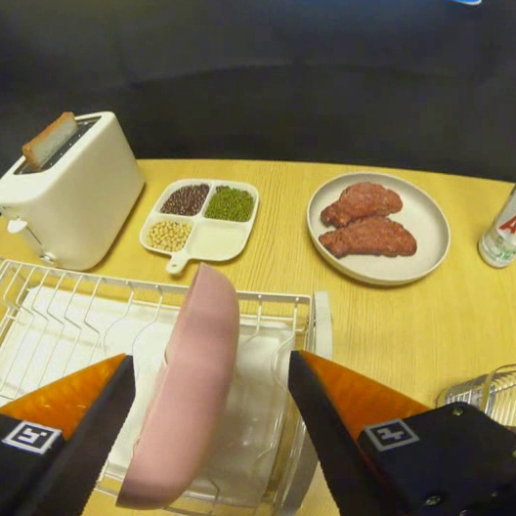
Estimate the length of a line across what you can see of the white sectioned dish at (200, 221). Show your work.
Real size ≈ 15.9 cm
Edges: (142, 225), (252, 231)
Size in the image = √((252 - 142)² + (231 - 225)²) = 110 px
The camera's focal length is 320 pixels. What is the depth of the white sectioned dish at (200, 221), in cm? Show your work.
Distance = focal length · real size / size in the image = 320 · 15.9 / 110 = 46.3 cm
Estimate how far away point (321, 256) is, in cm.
38.4
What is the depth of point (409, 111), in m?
0.441
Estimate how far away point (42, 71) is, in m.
0.493
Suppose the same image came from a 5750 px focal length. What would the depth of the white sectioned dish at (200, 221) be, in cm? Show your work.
Distance = focal length · real size / size in the image = 5750 · 15.9 / 110 = 831.1 cm
